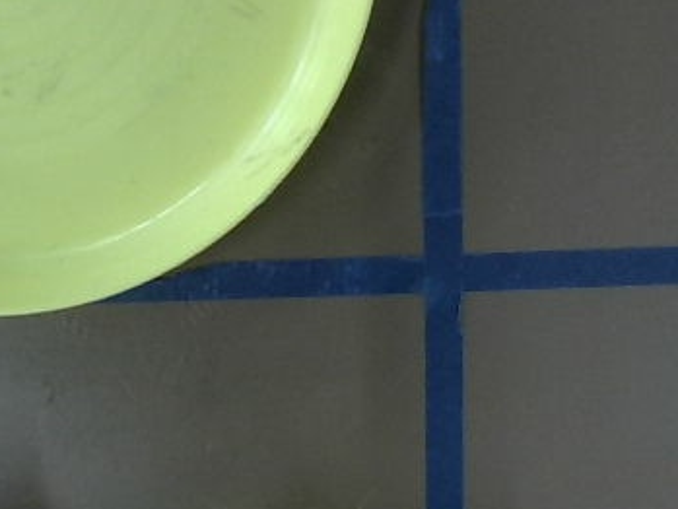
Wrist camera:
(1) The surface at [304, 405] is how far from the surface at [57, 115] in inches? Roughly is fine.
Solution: about 4 inches
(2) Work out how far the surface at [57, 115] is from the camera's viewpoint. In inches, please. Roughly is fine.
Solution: about 9 inches
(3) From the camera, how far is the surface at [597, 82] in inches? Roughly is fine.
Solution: about 9 inches
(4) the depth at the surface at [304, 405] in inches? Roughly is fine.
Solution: about 9 inches
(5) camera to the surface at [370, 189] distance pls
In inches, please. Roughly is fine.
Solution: about 9 inches
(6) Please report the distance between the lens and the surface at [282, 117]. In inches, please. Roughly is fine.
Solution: about 8 inches
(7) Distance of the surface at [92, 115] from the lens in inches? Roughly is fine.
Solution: about 9 inches
